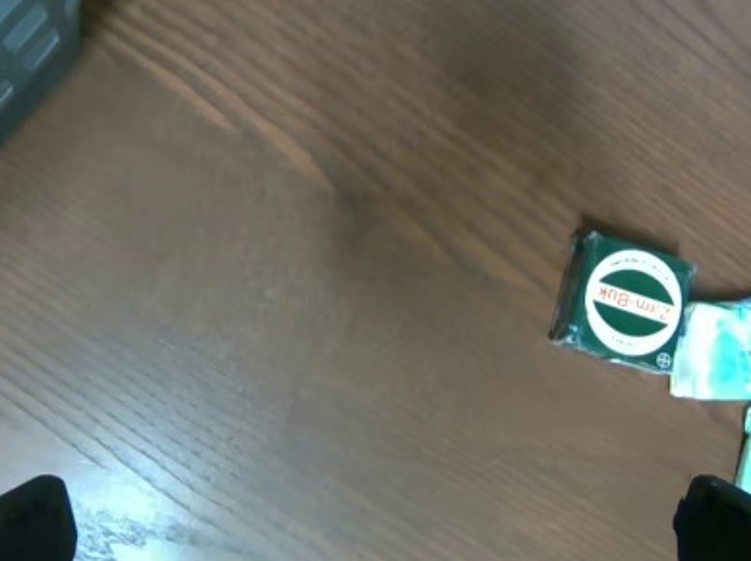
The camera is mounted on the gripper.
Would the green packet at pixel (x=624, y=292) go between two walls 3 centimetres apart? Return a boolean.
False
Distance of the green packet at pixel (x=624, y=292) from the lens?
33 centimetres.
